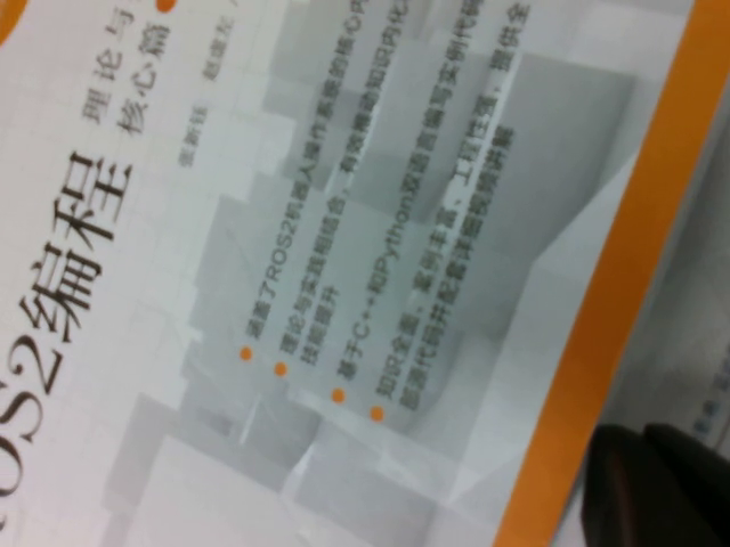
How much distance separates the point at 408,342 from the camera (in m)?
0.132

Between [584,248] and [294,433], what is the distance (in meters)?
0.066

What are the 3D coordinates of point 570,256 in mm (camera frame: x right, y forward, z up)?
(37, 123, 6)

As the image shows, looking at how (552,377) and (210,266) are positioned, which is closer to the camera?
(552,377)

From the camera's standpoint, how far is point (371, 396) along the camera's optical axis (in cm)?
13.5

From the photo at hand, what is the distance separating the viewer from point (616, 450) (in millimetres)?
104

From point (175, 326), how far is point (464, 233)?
6.6cm

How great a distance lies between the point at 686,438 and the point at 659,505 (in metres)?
0.025

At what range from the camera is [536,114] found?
0.412 ft

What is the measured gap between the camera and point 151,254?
0.498ft

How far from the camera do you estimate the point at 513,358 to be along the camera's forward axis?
0.412 ft

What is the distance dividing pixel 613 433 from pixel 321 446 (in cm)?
5.6

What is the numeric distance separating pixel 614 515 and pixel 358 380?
2.10 inches

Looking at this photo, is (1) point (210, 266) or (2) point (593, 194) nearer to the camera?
(2) point (593, 194)

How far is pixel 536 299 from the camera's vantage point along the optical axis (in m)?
0.125

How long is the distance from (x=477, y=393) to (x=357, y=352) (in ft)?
0.080

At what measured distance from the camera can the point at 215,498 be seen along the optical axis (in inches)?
5.74

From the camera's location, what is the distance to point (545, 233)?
124 mm

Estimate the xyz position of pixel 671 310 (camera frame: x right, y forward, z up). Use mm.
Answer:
(55, 124, -4)

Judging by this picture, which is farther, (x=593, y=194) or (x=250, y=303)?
(x=250, y=303)

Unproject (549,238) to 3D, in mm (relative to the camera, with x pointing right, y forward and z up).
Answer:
(33, 124, 9)
